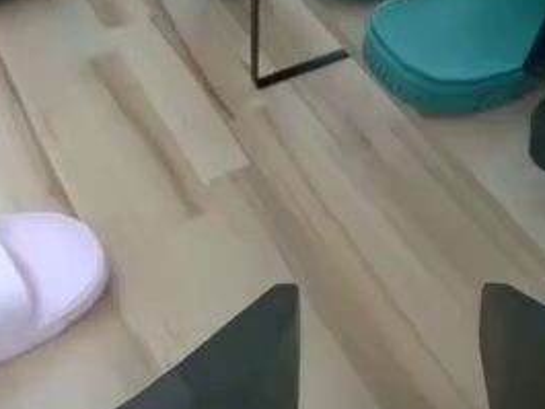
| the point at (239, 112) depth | 563 mm |
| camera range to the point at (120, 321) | 451 mm |
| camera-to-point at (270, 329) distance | 86 mm |
